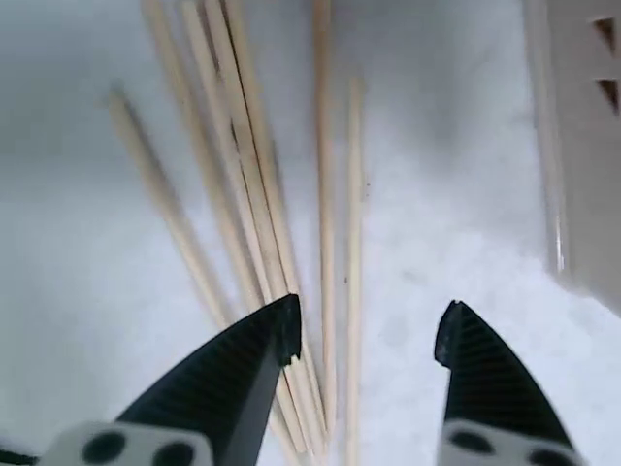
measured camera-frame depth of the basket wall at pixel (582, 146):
0.142 m
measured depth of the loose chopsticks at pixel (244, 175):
0.161 m
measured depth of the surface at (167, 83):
0.149 m
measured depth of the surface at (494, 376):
0.094 m
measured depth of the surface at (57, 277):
0.173 m
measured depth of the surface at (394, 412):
0.200 m
